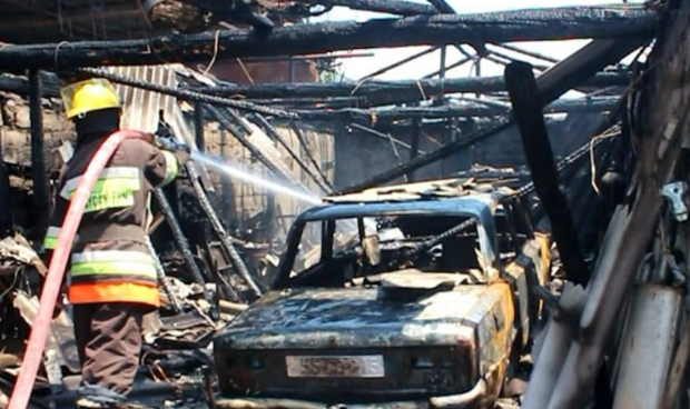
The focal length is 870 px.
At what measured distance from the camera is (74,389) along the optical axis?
6.68m

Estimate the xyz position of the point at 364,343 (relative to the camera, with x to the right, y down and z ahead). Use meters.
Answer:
(0.12, 0.87, 5.39)

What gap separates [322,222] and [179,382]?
1847 mm

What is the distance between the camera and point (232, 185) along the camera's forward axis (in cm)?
1384

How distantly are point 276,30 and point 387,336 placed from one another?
2.05 meters

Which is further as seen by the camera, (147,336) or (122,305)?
(147,336)

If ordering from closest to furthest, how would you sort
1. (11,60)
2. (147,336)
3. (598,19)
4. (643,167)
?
(643,167) < (598,19) < (11,60) < (147,336)

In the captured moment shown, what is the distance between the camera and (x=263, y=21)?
18.0 feet

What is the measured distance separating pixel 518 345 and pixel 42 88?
6.08 m

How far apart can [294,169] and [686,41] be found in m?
11.9

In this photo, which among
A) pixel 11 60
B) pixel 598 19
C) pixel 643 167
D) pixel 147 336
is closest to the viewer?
pixel 643 167

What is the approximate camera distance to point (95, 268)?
523 cm

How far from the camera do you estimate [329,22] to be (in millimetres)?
5371

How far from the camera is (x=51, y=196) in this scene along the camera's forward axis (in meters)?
9.32

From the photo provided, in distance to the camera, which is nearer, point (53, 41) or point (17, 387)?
point (17, 387)

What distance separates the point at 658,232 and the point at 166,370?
511 cm

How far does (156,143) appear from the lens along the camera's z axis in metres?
6.05

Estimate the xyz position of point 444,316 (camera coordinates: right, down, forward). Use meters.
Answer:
(0.62, 0.70, 5.43)

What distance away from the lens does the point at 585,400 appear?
3779 mm

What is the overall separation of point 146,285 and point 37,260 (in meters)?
2.46

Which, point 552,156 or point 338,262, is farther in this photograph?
point 338,262

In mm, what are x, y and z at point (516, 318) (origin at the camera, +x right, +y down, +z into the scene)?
(1313, 871, 6629)

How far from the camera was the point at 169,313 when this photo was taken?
376 inches
